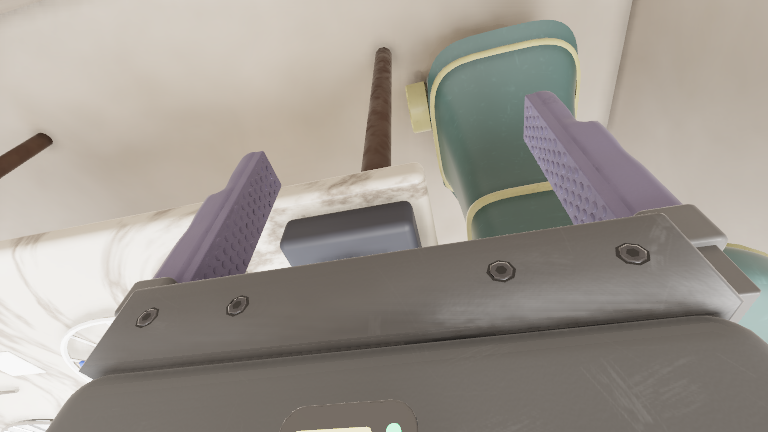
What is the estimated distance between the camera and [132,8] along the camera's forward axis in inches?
37.39

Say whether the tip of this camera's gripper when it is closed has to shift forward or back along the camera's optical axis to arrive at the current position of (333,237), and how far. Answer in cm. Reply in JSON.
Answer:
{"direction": "forward", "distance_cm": 23.5}

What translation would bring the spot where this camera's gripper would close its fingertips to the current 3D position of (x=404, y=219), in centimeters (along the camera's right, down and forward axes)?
(1.9, 3.5, 22.5)

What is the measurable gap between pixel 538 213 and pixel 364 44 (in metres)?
0.71

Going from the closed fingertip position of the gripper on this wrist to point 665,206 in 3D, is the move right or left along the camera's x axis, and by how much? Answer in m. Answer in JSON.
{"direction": "right", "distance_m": 0.060}

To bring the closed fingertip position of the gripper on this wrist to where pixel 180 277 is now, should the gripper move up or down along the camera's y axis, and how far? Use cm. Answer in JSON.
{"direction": "down", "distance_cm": 4.9}

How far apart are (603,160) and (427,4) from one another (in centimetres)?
100.8

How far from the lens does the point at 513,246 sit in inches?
2.46

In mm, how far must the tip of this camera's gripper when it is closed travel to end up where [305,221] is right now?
284

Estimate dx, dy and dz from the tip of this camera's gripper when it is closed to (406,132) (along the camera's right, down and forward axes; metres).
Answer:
(0.074, -0.256, 1.031)

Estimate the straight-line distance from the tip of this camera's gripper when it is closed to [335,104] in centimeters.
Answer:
103.8

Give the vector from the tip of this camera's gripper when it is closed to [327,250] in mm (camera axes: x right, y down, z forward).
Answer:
(-68, 71, 245)

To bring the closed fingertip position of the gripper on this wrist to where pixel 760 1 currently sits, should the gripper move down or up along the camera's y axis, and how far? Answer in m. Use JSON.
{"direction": "up", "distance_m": 0.335}

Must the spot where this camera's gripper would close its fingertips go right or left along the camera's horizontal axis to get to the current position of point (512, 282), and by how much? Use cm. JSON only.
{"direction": "right", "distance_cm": 1.8}

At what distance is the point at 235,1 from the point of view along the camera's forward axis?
0.93 metres

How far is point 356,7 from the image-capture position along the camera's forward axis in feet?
3.08

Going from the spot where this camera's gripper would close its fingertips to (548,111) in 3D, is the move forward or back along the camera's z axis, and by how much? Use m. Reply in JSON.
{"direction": "back", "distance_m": 0.029}

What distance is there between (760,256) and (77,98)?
1.61m

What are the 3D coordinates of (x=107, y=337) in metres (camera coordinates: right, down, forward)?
(-0.056, 0.025, 0.069)

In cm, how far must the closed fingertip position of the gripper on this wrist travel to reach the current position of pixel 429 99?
75.1
